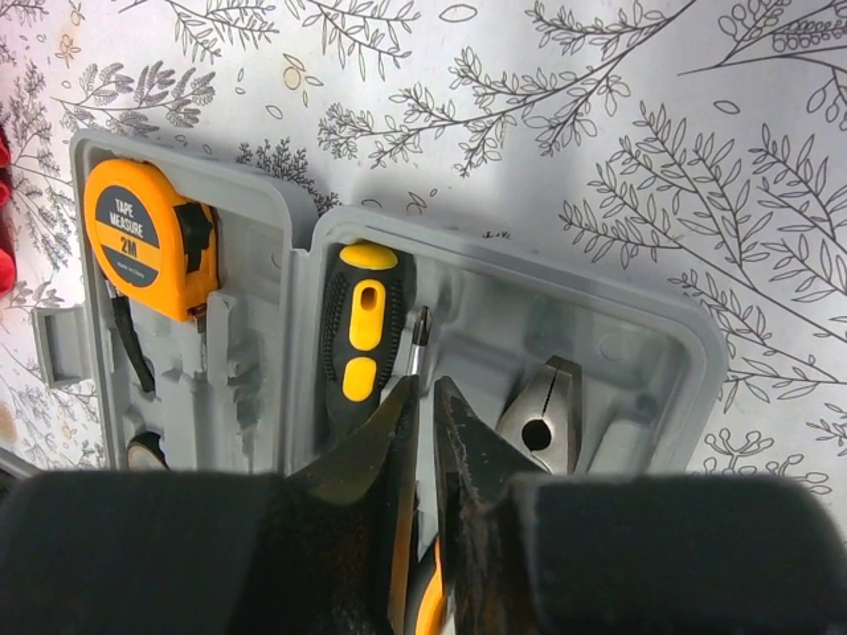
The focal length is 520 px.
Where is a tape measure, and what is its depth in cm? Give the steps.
Location: (151, 237)
Edges: (85, 190), (215, 287)
Span in pixels = √((215 − 85)² + (287 − 190)²) = 162 px
True span ≈ 6.3 cm
Depth = focal length × true span / span in pixels = 520 × 6.3 / 162 = 20.2 cm
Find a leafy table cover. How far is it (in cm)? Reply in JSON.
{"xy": [654, 142], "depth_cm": 13.0}
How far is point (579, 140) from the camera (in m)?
0.139
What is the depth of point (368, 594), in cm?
6.0
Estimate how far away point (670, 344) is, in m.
0.142
